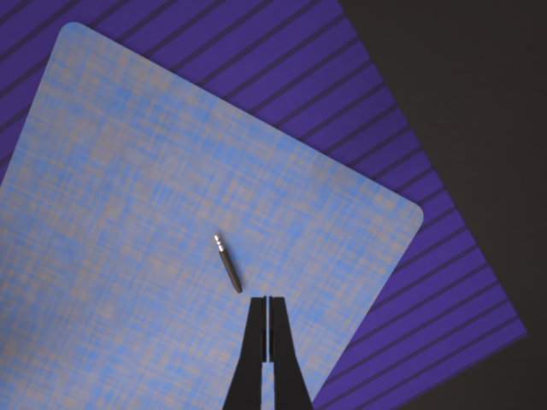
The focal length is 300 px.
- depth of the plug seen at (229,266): 24 cm
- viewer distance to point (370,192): 24 cm
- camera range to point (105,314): 25 cm
